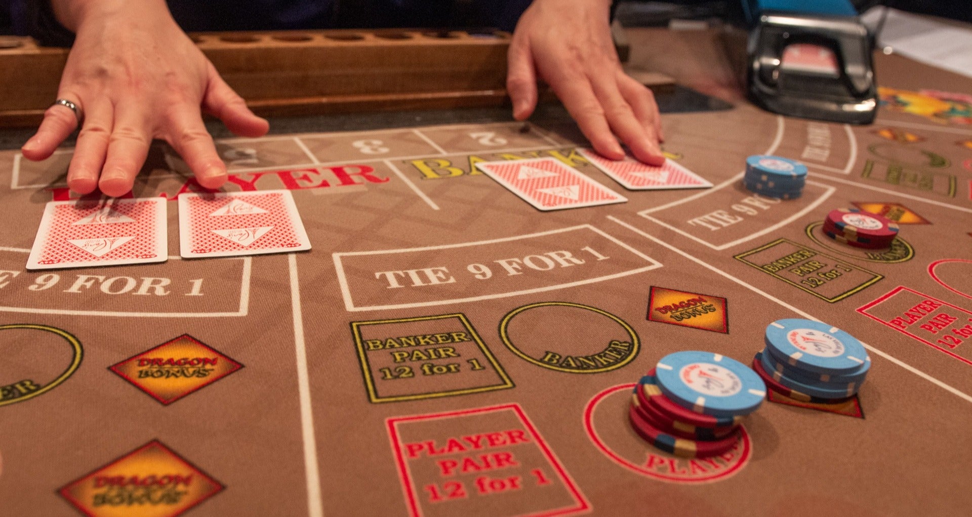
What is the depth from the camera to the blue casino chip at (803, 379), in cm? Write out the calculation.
Edge pixels: (755, 358), (865, 376)
Real span parallel to the image plane ≈ 4.5 cm
Span in pixels = sqrt((865 - 755)^2 + (376 - 358)^2) = 111 px
Focal length ≈ 980 px
Distance = focal length * real span / span in pixels = 980 * 4.5 / 111 = 39.7 cm
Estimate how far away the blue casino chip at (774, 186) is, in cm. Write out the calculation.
Edge pixels: (745, 185), (803, 188)
Real span parallel to the image plane ≈ 3.6 cm
Span in pixels = sqrt((803 - 745)^2 + (188 - 185)^2) = 58 px
Distance = focal length * real span / span in pixels = 980 * 3.6 / 58 = 60.8 cm
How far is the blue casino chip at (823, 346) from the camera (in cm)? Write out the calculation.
Edge pixels: (764, 334), (868, 360)
Real span parallel to the image plane ≈ 4.4 cm
Span in pixels = sqrt((868 - 764)^2 + (360 - 334)^2) = 107 px
Distance = focal length * real span / span in pixels = 980 * 4.4 / 107 = 40.3 cm
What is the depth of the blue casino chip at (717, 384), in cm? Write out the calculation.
Edge pixels: (655, 368), (765, 395)
Real span parallel to the image plane ≈ 4.3 cm
Span in pixels = sqrt((765 - 655)^2 + (395 - 368)^2) = 113 px
Distance = focal length * real span / span in pixels = 980 * 4.3 / 113 = 37.3 cm
